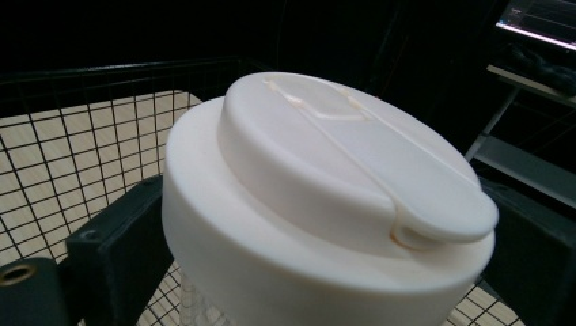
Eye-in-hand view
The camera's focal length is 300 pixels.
The camera depth at pixel (514, 95) is 5 ft.
Pixel (500, 116) sits 5 ft from the camera.
The vector from pixel (514, 95) to pixel (337, 26) has a length of 3 ft.
distance from pixel (393, 14) to pixel (507, 173) is roughly 3 ft
The distance from the camera to pixel (552, 194) comes out to 5 ft.
Pixel (337, 26) is at a depth of 4 ft.
Between pixel (507, 173) and pixel (393, 14), the more distant from the lens is pixel (507, 173).
